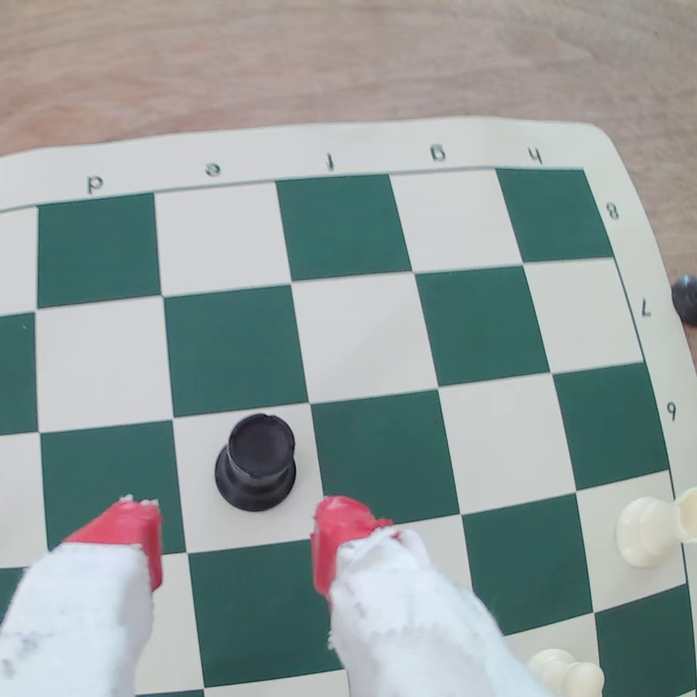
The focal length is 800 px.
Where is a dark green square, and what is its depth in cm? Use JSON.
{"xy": [337, 209], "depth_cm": 24.1}
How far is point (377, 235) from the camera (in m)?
0.24
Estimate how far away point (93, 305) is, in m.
0.23
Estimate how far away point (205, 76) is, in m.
0.26
